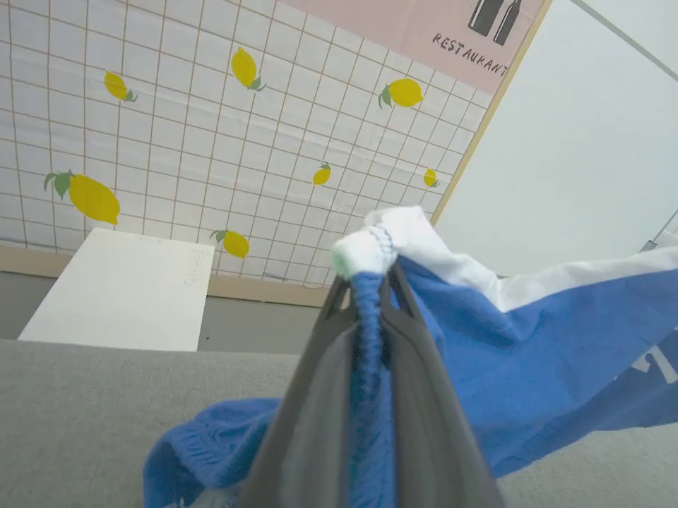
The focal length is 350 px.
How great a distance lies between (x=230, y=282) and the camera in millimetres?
792

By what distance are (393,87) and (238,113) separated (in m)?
0.281

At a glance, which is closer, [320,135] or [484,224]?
[320,135]

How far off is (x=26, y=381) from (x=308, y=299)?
65.9 cm

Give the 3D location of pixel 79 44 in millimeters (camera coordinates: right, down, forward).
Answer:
(-377, -305, 490)

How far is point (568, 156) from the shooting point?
99.9cm

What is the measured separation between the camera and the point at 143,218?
667mm

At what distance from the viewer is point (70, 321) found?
0.498 meters

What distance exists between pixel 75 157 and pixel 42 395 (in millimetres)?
513

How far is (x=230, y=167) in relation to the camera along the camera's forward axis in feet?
2.105

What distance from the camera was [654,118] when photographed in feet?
3.241

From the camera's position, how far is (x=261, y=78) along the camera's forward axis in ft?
1.858

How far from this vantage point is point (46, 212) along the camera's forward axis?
0.624 m

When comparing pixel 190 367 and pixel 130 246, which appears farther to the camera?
pixel 130 246

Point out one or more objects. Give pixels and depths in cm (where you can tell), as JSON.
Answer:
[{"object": "white box", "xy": [125, 290], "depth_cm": 57.4}, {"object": "garment", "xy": [575, 353]}]

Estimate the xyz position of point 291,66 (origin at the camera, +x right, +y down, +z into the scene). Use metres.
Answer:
(-0.080, -0.312, 0.565)

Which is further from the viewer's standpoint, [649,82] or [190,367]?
[649,82]

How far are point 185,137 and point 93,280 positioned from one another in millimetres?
278
